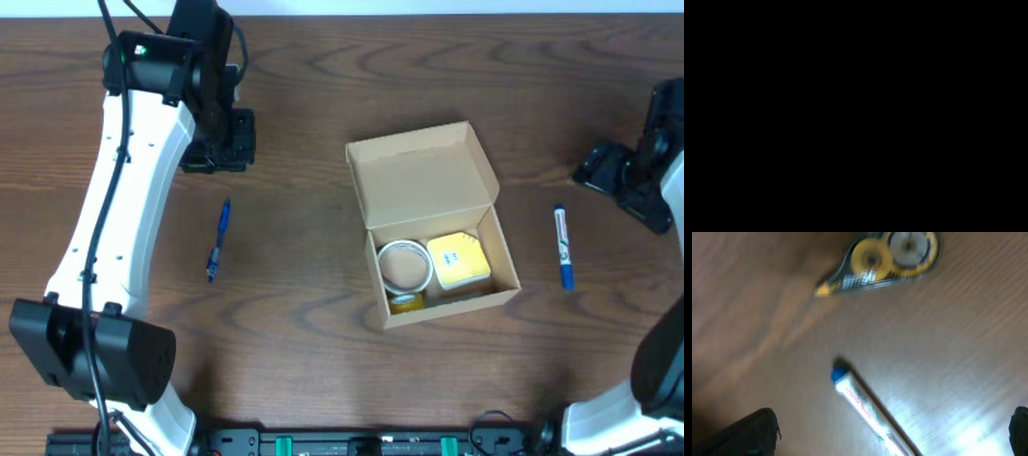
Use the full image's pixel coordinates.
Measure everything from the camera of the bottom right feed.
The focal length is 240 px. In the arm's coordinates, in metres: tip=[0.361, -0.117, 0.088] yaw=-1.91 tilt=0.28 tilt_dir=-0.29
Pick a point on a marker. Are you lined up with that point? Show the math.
Marker: at (865, 403)
Where the gripper would land: (894, 364)
Offset right in the image ≈ -0.023 m
Offset up in the image ≈ -0.029 m
Image right, in the arm's axes = (cos(yaw), sin(yaw)) = (cos(-1.91), sin(-1.91)) = (-0.333, -0.943)
Image up, in the arm's axes = (-sin(yaw), cos(yaw)) = (0.943, -0.333)
Move = offset right * image right + offset up * image up = -0.023 * (-0.333, -0.943) + (-0.029) * (0.943, -0.333) = (-0.020, 0.031) m
Target = tip + move = (0.361, -0.117) + (-0.020, 0.031) = (0.341, -0.086) m
Length of the move = sqrt((-0.020)^2 + 0.031^2) = 0.037 m
Lined up (within 0.02 m)? 0.037 >= 0.02, so no
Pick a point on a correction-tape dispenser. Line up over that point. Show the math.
Correction-tape dispenser: at (879, 256)
Where the gripper would land: (894, 364)
Offset right in the image ≈ -0.011 m
Offset up in the image ≈ 0.081 m
Image right, in the arm's axes = (cos(yaw), sin(yaw)) = (cos(-1.91), sin(-1.91)) = (-0.333, -0.943)
Image up, in the arm's axes = (-sin(yaw), cos(yaw)) = (0.943, -0.333)
Move = offset right * image right + offset up * image up = -0.011 * (-0.333, -0.943) + 0.081 * (0.943, -0.333) = (0.080, -0.017) m
Target = tip + move = (0.361, -0.117) + (0.080, -0.017) = (0.441, -0.134) m
Length of the move = sqrt(0.080^2 + (-0.017)^2) = 0.082 m
Lined up before moving (within 0.02 m)? 0.082 >= 0.02, so no
